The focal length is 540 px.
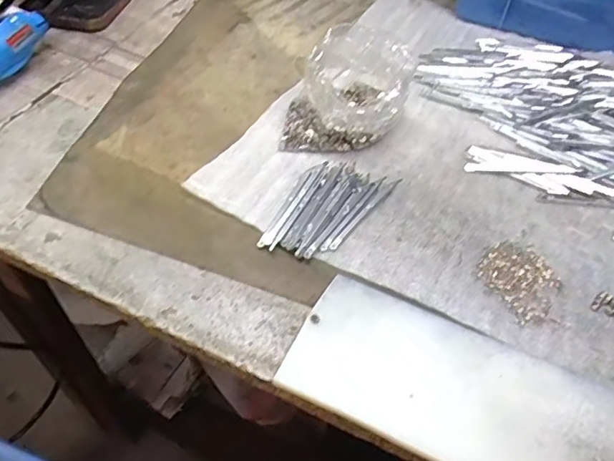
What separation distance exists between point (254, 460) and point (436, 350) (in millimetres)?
648

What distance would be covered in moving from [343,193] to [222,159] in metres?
0.109

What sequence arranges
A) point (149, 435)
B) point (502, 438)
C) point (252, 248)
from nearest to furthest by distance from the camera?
1. point (502, 438)
2. point (252, 248)
3. point (149, 435)

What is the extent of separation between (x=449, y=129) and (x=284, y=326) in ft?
0.846

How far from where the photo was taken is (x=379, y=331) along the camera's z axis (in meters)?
0.363

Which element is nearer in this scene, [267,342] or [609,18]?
[267,342]

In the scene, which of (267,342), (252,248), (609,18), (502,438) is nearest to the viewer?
(502,438)

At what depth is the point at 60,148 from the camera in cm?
46.3

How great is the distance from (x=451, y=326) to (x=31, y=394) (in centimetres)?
86.7

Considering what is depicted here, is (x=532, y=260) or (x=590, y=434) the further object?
(x=532, y=260)

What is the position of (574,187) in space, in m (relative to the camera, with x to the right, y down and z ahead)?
(0.227, -0.037, 0.459)

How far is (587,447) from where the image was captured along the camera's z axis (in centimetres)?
32.1

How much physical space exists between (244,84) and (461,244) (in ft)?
0.869

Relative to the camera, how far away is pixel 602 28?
56.1 centimetres

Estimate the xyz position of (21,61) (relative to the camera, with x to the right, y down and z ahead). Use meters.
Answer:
(-0.266, -0.158, 0.503)

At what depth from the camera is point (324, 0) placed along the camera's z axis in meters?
0.633

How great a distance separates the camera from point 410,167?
1.552 feet

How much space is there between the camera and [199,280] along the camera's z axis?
391 mm

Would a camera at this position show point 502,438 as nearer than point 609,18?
Yes

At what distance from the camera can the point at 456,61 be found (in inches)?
21.89

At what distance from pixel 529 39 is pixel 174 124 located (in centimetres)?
39.0

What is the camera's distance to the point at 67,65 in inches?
20.94

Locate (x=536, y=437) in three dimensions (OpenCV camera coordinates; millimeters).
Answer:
(138, 124, 324)
